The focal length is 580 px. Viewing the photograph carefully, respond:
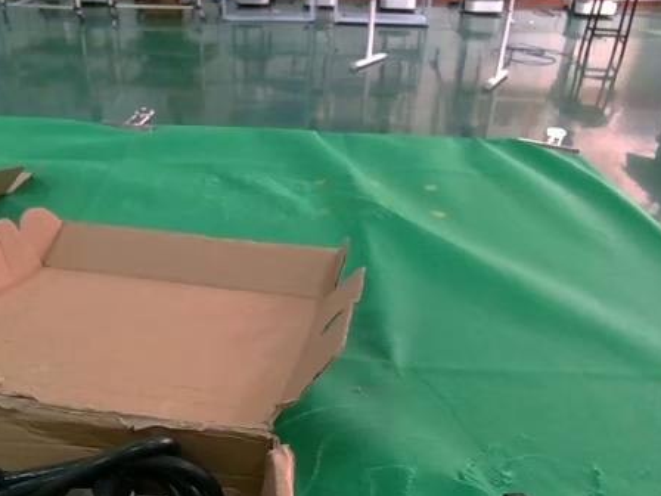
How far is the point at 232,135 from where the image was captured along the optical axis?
0.70 m

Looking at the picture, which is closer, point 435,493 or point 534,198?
point 435,493

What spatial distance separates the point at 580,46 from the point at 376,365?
4.63 m

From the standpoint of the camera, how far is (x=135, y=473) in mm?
231

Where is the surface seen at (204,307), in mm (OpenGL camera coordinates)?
(-85, -40, -384)

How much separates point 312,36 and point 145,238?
4285 mm

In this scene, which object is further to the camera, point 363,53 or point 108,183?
point 363,53

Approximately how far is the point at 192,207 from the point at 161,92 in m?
3.08

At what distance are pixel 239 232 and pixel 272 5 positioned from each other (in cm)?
506.1

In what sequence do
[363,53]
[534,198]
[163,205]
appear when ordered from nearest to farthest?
[163,205], [534,198], [363,53]

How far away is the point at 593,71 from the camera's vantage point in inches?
151.99

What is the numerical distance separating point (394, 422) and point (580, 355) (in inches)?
5.50

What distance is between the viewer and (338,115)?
3082mm

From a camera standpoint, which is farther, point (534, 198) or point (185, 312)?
point (534, 198)

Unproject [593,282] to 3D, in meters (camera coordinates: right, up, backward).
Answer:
(0.197, -0.026, -0.451)

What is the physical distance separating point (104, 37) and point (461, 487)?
4810mm

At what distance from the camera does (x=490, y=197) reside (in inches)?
22.78

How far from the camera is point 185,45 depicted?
13.807 feet

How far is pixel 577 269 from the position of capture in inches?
18.41

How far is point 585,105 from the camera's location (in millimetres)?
3315

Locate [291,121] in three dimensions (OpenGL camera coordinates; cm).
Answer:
(-20.7, 65.1, -301.3)

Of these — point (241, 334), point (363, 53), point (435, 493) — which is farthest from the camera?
point (363, 53)

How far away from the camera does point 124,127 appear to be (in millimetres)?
713
